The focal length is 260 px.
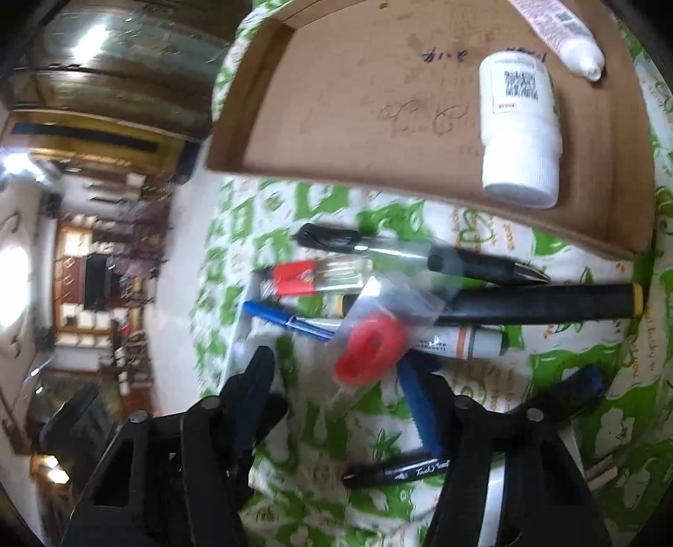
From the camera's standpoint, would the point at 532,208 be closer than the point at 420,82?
Yes

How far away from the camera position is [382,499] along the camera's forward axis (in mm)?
116

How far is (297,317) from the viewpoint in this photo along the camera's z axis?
166mm

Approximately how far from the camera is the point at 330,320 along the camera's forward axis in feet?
0.500

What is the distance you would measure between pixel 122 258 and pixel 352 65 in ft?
10.720

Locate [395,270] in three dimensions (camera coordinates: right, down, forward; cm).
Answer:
(2.7, -0.6, 11.4)

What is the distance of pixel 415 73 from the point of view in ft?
0.365

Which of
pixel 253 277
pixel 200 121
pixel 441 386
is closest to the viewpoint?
pixel 441 386

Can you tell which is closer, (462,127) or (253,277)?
(462,127)

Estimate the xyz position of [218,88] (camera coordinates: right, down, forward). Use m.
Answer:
(-0.173, -0.289, 0.274)

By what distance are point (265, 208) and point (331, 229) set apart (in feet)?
0.296

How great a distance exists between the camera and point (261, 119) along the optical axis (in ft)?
0.724

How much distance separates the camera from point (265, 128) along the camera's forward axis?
0.214m

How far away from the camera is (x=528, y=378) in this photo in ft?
0.275

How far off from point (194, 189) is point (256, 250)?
7.853 feet

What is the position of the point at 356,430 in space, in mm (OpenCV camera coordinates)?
(12, 88, 138)

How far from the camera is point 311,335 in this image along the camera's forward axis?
157 mm

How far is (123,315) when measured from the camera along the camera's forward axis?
2819mm

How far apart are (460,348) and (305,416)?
11.9 cm

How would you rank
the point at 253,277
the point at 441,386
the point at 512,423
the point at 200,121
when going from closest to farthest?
the point at 512,423 < the point at 441,386 < the point at 253,277 < the point at 200,121

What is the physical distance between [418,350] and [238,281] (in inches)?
6.70

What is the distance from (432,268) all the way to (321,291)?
0.237 feet

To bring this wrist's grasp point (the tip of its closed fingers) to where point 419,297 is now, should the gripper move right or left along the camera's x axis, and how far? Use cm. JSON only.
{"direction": "right", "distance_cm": 3.3}

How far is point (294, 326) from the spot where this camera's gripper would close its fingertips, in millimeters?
45

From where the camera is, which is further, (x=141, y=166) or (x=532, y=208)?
(x=141, y=166)

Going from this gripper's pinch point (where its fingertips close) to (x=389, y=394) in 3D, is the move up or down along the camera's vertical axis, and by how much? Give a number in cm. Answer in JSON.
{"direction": "down", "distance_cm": 2.3}

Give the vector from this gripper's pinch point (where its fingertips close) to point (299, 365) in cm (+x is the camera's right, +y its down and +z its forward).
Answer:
(-2.6, 2.0, 4.3)
